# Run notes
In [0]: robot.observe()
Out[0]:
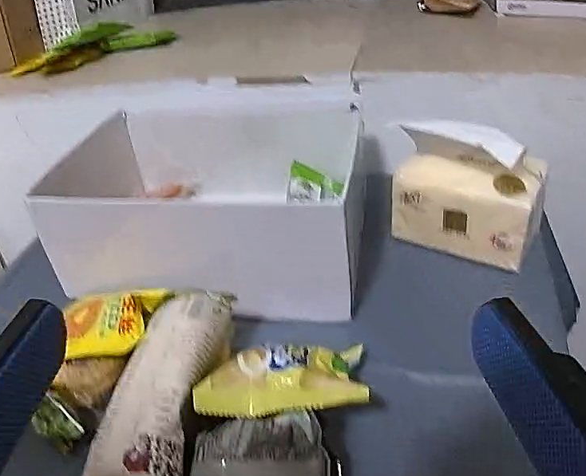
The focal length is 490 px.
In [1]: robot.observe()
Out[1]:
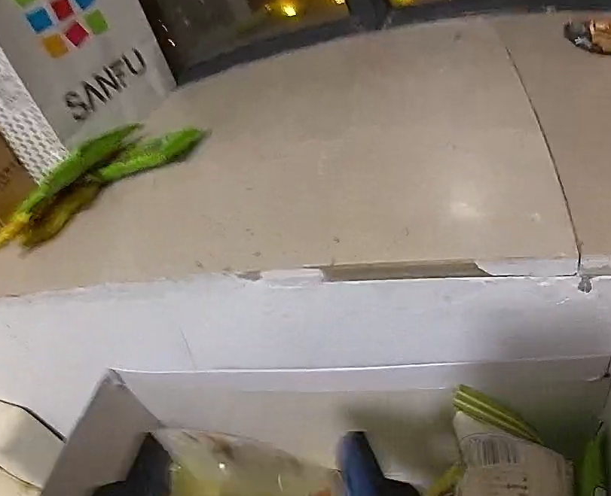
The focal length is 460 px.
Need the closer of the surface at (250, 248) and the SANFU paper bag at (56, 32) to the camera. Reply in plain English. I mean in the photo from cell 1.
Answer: Weighing the surface at (250, 248) against the SANFU paper bag at (56, 32) for camera distance, the nearer is the surface at (250, 248).
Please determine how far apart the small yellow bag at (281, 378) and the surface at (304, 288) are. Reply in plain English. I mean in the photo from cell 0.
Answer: The straight-line distance between the small yellow bag at (281, 378) and the surface at (304, 288) is 4.4 in.
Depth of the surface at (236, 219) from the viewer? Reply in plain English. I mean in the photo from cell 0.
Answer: Along the camera's viewing axis, the surface at (236, 219) is 13.8 in out.
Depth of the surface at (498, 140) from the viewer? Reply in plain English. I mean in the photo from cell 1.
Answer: Seen from the camera, the surface at (498, 140) lies at a depth of 11.9 in.
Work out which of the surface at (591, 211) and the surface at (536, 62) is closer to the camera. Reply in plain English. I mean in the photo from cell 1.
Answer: Of the surface at (591, 211) and the surface at (536, 62), the lower depth value goes to the surface at (591, 211).
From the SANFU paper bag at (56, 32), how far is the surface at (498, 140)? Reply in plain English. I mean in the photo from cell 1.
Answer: A straight line from the SANFU paper bag at (56, 32) to the surface at (498, 140) would be 23.7 in long.
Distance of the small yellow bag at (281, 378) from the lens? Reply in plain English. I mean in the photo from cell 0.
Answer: The small yellow bag at (281, 378) is at a depth of 11.1 in.
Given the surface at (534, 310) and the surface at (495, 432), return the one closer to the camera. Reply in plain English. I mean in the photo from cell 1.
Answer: From the camera's viewpoint, the closer of the surface at (534, 310) and the surface at (495, 432) is the surface at (495, 432).
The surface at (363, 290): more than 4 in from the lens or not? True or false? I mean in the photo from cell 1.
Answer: true
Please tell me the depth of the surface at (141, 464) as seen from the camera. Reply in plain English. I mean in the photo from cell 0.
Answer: The camera sees the surface at (141, 464) at a depth of 9.5 in.
